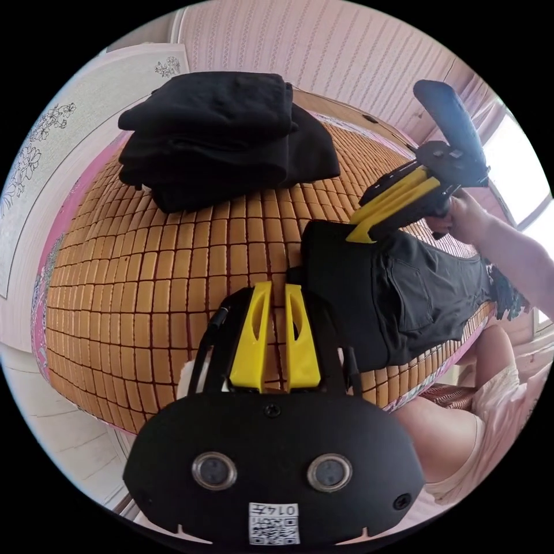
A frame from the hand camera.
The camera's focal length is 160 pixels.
Q: Quick one: depth of pixel <216, 181>?
A: 147 mm
Q: Which is nearest the camera out of pixel <333, 369> and pixel <292, 217>?
A: pixel <333, 369>
Q: Order pixel <220, 359> and pixel <268, 216> by distance to the camera: which is closest?
A: pixel <220, 359>
Q: Tell me the distance from the viewpoint to pixel <273, 231>.
A: 210 mm
Q: What's the camera depth reading for pixel <302, 186>?
A: 258 mm
